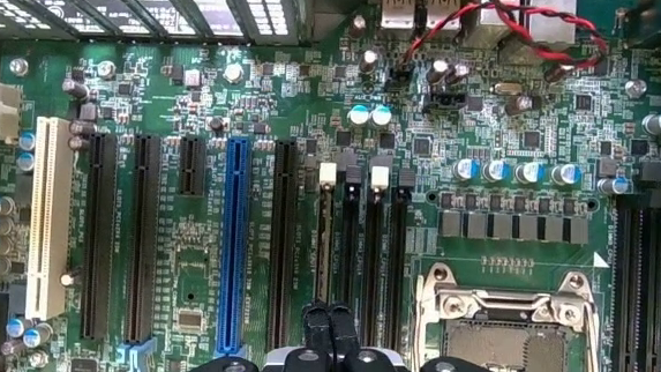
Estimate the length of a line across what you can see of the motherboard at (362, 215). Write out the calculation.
Physical size ≈ 26.5 cm
Opposite edges: (8, 235), (616, 202)
Size in the image = sqrt((616 - 8)^2 + (235 - 202)^2) = 609 px
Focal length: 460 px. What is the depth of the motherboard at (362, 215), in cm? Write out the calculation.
Depth = focal length * physical size / size in the image = 460 * 26.5 / 609 = 20.0 cm
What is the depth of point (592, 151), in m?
0.19
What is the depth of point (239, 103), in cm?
20.0
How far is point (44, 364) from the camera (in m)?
0.20
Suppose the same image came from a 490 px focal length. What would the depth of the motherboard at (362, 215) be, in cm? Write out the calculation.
Depth = focal length * physical size / size in the image = 490 * 26.5 / 609 = 21.3 cm
